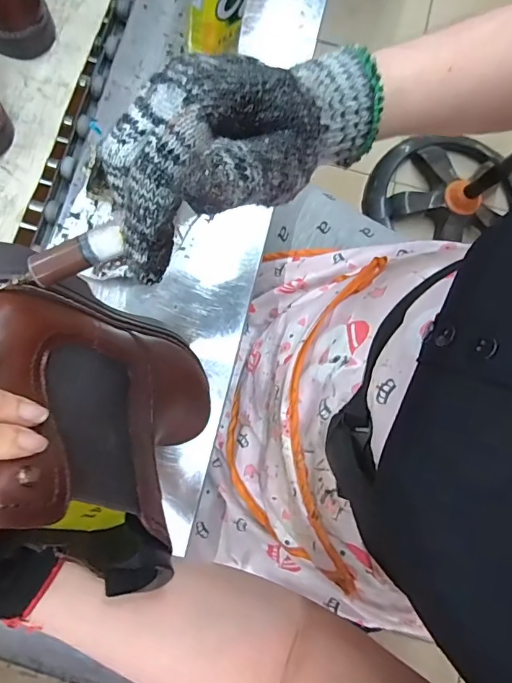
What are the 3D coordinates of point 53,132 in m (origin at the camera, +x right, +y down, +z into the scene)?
(-0.246, -0.254, 0.501)

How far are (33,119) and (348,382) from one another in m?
0.48

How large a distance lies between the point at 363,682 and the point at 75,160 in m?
0.54

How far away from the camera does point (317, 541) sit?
0.38 meters

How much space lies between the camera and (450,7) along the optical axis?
1436mm

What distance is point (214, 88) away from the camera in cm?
17.7

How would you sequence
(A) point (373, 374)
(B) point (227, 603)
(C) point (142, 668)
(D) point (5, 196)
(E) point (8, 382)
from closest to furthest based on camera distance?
(E) point (8, 382)
(C) point (142, 668)
(B) point (227, 603)
(A) point (373, 374)
(D) point (5, 196)

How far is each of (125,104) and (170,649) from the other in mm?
514

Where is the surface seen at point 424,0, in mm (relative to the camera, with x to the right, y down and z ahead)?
(529, -1084, 1413)

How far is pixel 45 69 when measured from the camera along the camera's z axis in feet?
1.66

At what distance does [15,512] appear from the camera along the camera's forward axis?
16.9 centimetres

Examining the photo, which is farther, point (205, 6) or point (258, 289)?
point (258, 289)

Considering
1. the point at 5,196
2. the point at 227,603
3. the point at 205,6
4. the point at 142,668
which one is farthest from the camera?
the point at 5,196

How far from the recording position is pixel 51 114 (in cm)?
50.0

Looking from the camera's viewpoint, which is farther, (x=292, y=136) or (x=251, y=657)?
(x=251, y=657)

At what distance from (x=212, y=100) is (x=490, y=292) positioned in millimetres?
153

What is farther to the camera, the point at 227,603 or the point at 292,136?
the point at 227,603

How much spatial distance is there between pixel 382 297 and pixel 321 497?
164mm

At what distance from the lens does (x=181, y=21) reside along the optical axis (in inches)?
20.01

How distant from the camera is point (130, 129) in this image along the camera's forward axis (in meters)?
0.20

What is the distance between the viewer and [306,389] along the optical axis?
1.267 feet

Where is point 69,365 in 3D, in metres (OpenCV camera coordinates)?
(-0.105, 0.013, 0.241)

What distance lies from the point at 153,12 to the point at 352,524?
1.925ft
